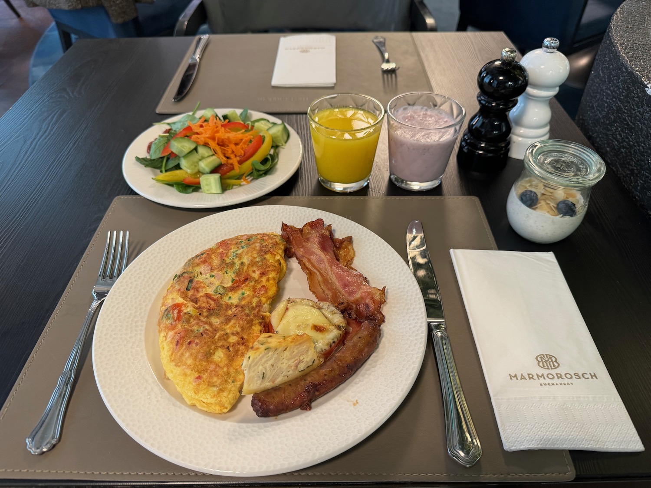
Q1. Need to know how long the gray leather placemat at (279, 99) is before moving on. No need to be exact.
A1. 404 mm

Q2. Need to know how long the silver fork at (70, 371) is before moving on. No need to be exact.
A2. 190 mm

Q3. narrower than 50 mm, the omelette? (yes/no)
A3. no

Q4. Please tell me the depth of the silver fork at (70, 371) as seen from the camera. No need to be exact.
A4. 398 mm

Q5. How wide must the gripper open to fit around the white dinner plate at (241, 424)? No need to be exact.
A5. 259 mm

